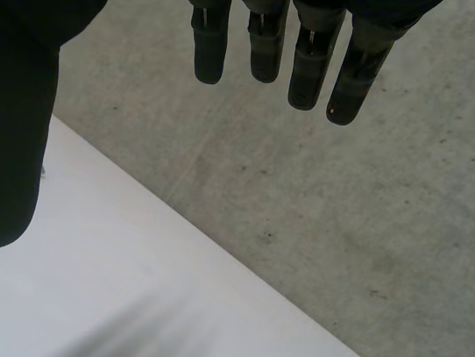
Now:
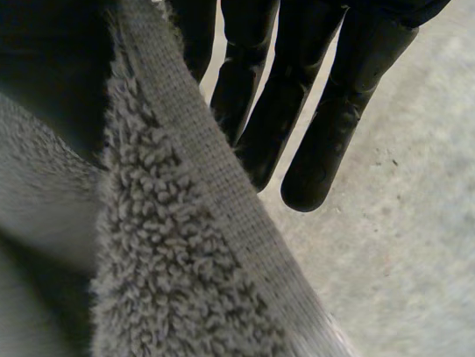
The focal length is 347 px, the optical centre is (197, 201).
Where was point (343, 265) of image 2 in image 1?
[273, 129]
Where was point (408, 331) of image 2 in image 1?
[320, 181]
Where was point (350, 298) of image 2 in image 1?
[276, 158]
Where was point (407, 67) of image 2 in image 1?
out of view
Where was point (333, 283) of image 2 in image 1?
[263, 146]
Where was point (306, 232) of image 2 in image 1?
[242, 102]
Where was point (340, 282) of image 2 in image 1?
[269, 145]
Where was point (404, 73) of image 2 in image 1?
out of view
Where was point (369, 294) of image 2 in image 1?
[292, 153]
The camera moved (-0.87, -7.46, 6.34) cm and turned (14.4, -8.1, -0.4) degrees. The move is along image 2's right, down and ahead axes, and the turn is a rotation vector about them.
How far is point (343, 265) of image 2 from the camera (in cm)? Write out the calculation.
In image 1: (273, 129)
Lens distortion: small
Corrected for the turn = (273, 129) rotated by (-14.4, 8.1, 0.4) degrees = (325, 217)
Disparity in y = 217 - 265 = -48 px
Pixels from centre = 217 - 201 = 16 px
Depth = (focal length * move down - pixels from centre * move ahead) / disparity = (347 * (-7.46) - 16 * 6.34) / (-48) = (-2588.62 - 101.44) / (-48) = -2690.06 / (-48) = 56.0 cm
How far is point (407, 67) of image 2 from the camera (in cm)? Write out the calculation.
In image 1: out of view, so can't triangulate
Depth ~ 55.1 cm
